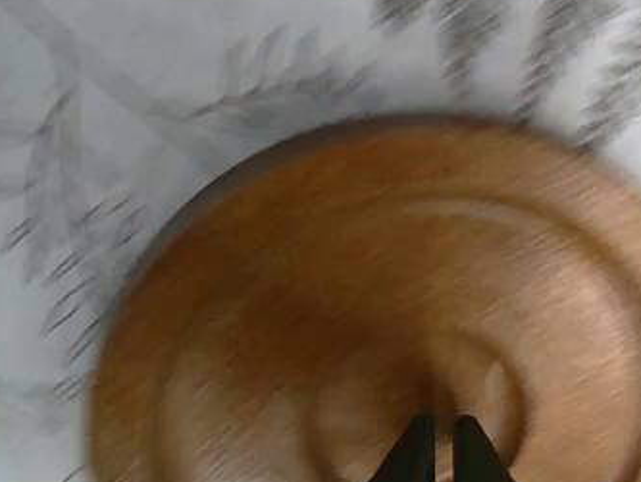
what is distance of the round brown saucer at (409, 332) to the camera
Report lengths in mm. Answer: 135
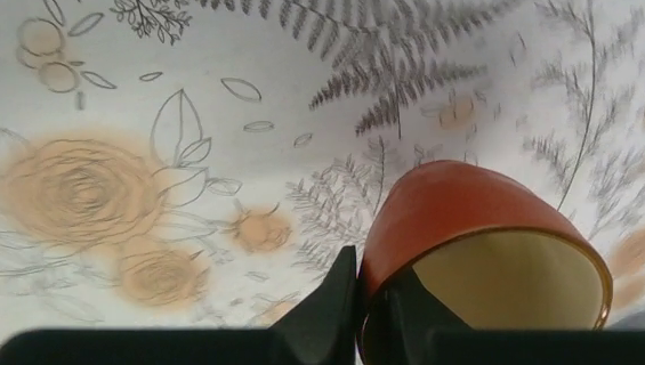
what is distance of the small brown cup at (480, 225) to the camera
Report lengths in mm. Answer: 113
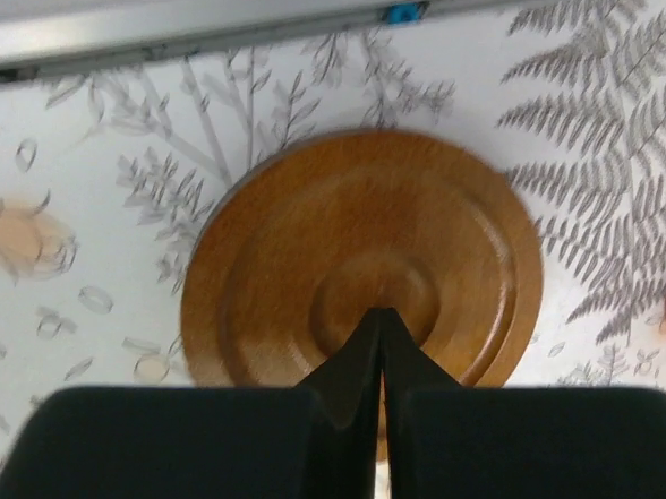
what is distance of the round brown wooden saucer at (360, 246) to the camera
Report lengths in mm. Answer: 138
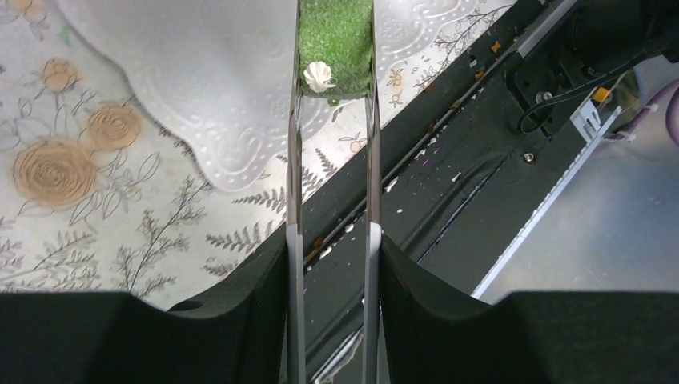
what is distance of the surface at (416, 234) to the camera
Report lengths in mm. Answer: 275
